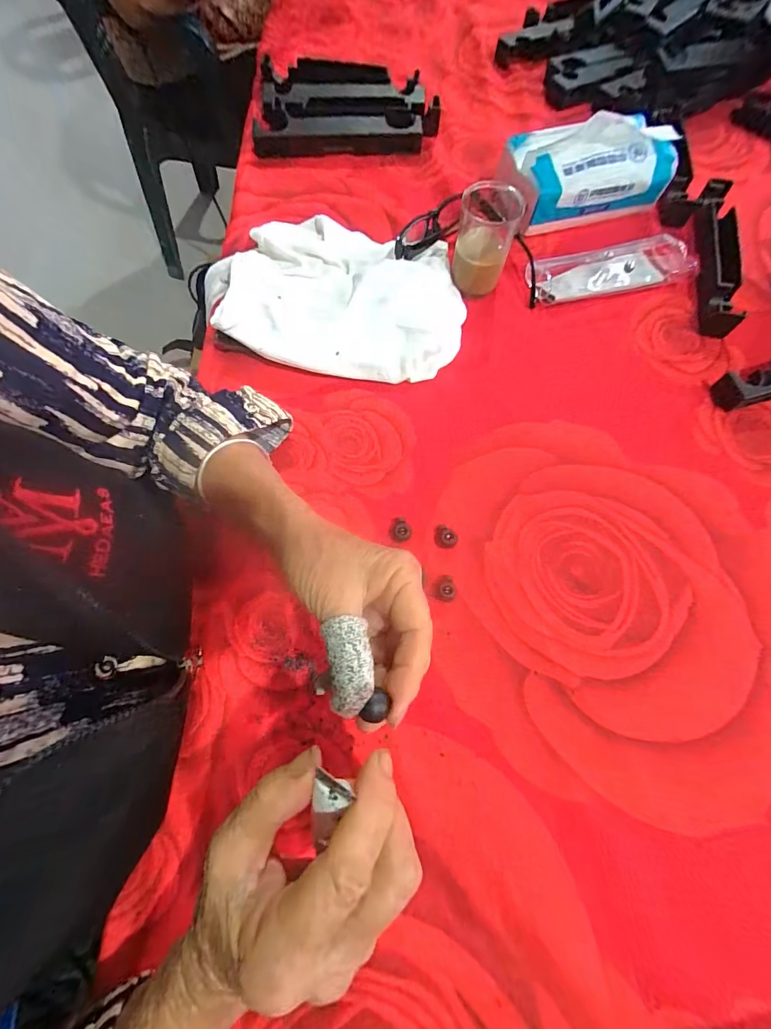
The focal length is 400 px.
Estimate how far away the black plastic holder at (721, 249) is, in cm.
41.5
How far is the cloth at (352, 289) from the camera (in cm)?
39.1
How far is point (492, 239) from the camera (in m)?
0.36
